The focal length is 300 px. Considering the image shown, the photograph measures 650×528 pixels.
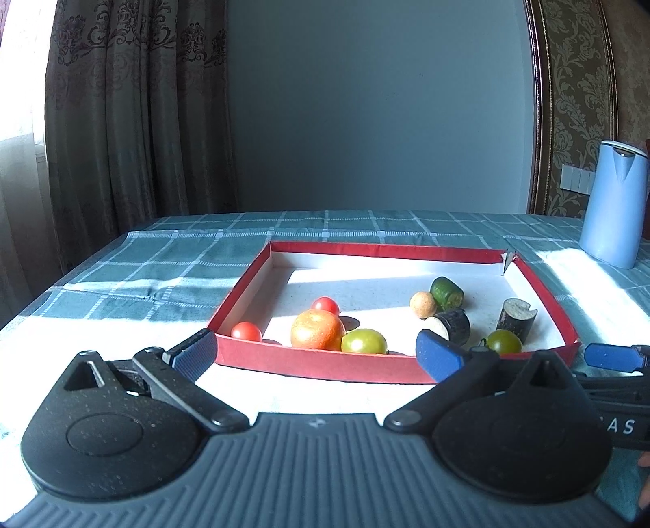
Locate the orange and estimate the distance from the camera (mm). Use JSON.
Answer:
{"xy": [318, 329], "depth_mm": 224}

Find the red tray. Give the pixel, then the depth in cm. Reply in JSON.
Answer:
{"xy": [317, 366], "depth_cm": 20.7}

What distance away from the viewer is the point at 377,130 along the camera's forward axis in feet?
3.446

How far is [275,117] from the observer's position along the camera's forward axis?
1.140 metres

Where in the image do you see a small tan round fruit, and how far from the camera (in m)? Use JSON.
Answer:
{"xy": [423, 304], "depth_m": 0.275}

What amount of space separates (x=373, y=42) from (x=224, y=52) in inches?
25.09

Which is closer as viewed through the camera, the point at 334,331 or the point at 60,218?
the point at 334,331

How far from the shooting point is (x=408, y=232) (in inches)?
19.82

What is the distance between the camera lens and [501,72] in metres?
0.799

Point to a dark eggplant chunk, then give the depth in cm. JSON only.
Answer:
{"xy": [450, 324], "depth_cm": 22.0}

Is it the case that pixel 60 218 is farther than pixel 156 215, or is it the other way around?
pixel 156 215

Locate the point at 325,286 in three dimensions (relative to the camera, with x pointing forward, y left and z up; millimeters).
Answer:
(339, -10, -32)

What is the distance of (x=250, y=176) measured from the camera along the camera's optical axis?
127.2 centimetres

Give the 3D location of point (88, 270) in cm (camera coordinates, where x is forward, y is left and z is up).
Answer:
(38.9, 36.9, -2.0)

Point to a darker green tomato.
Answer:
(504, 341)

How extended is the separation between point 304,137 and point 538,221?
35.36 inches

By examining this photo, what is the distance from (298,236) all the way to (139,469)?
0.450 meters

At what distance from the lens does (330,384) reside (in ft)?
0.696

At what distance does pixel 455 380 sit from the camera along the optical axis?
0.073 meters

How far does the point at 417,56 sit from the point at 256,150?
2.494 ft

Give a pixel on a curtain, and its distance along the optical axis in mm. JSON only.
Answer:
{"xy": [134, 122], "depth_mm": 692}

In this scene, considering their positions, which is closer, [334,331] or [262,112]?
[334,331]

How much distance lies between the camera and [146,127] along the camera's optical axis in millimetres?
789
